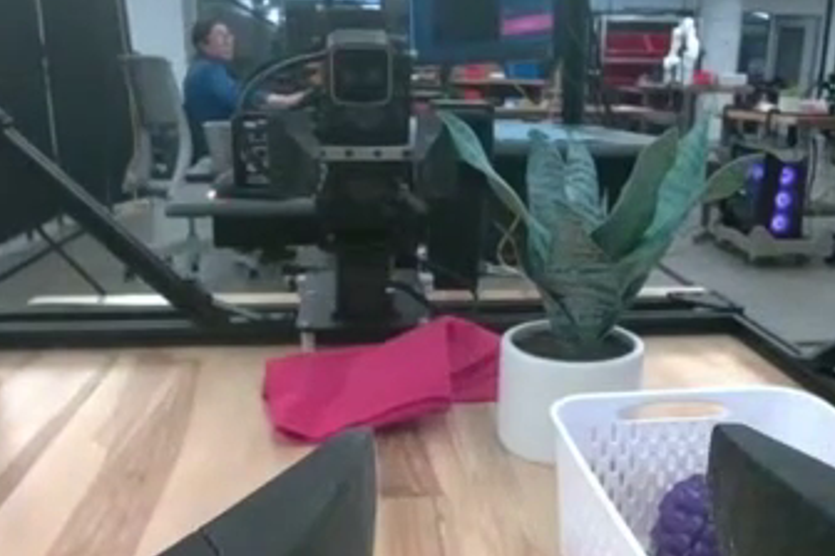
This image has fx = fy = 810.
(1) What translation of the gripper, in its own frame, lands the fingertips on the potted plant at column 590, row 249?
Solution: You'd move 2.5 inches right, 3.1 inches down and 14.9 inches forward.
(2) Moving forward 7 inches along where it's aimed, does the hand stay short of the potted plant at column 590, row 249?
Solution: Yes.
